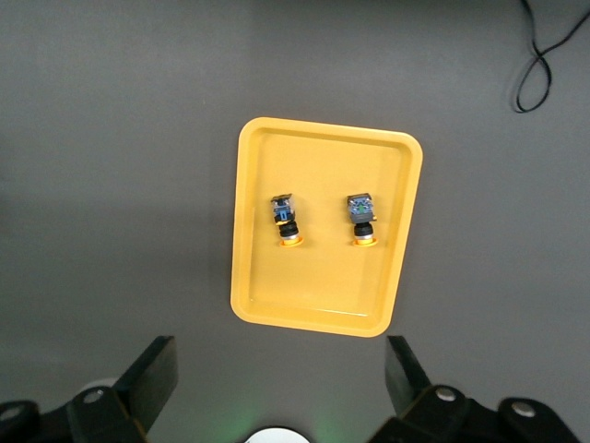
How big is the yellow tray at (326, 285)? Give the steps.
Physical size ≈ 33.2 cm
Edge pixels: (308, 328), (333, 125)
Size in pixels = √((333 − 308)² + (328 − 125)²) = 205 px
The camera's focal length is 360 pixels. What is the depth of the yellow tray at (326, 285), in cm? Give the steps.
Distance from the camera = focal length × physical size ÷ size in pixels = 360 × 33.2 ÷ 205 = 58.3 cm
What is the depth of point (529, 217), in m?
0.547
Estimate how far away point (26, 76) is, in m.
0.546
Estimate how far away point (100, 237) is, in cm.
61.2
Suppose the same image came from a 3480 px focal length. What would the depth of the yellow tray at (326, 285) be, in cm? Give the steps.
Distance from the camera = focal length × physical size ÷ size in pixels = 3480 × 33.2 ÷ 205 = 563.6 cm
